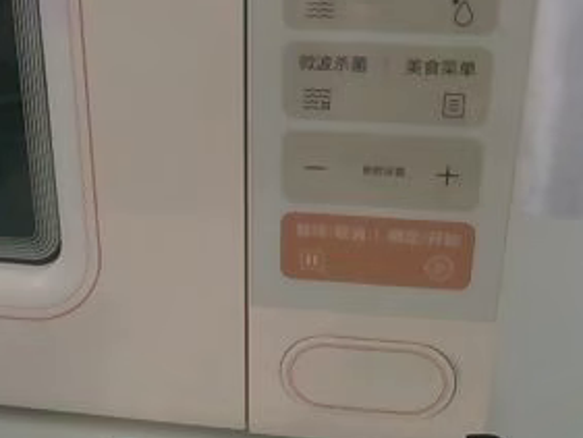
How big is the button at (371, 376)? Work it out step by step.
Physical span ≈ 5.6 cm
Endpoints: (283, 369), (454, 383)
Span in pixels = √((454 − 283)² + (383 − 369)²) = 172 px
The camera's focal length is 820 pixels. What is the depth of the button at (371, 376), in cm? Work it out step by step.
Distance = focal length × physical span / span in pixels = 820 × 5.6 / 172 = 26.7 cm
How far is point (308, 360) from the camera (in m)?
0.27
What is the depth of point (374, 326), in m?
0.26
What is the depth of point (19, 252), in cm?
27.8
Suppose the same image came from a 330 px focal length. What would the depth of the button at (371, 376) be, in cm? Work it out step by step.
Distance = focal length × physical span / span in pixels = 330 × 5.6 / 172 = 10.7 cm
